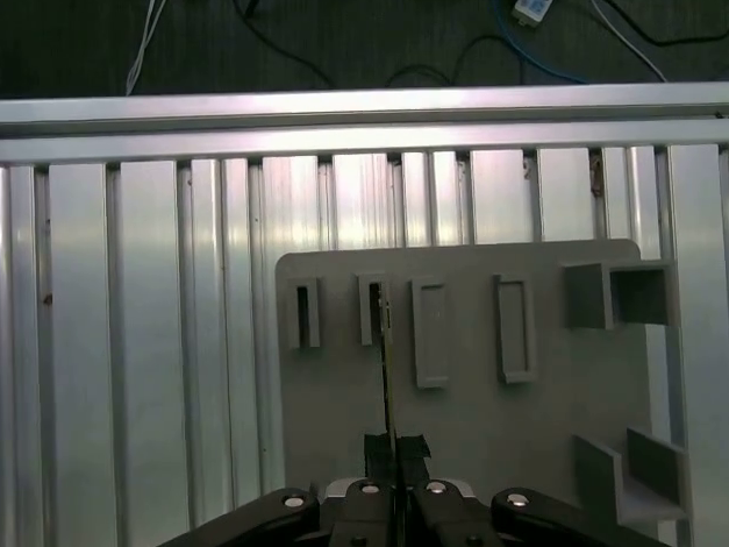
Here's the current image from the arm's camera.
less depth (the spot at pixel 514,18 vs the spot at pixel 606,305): the spot at pixel 606,305
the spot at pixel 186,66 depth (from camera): 110 cm
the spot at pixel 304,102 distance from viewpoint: 27 cm
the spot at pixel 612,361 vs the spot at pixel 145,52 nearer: the spot at pixel 612,361
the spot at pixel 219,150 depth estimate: 26 cm
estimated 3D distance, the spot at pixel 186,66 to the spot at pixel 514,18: 81 cm
